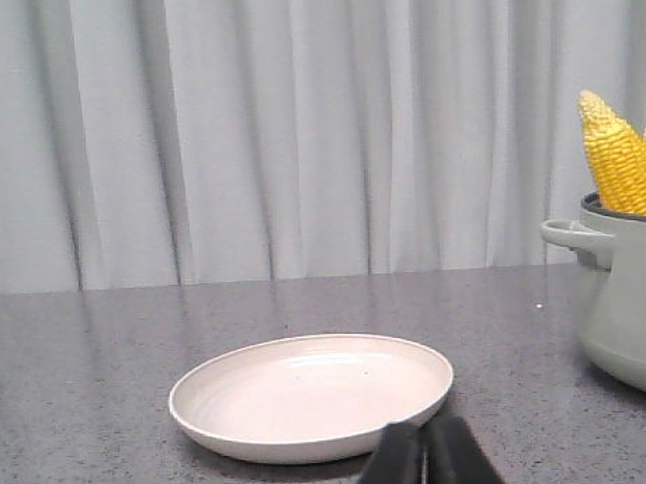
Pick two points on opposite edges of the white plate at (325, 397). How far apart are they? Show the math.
Real span ≈ 18.3 cm
Opposite edges: (170, 409), (448, 388)
Apparent span = √((448 − 170)² + (409 − 388)²) = 279 px
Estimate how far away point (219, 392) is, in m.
0.507
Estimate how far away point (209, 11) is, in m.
0.827
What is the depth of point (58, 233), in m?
0.890
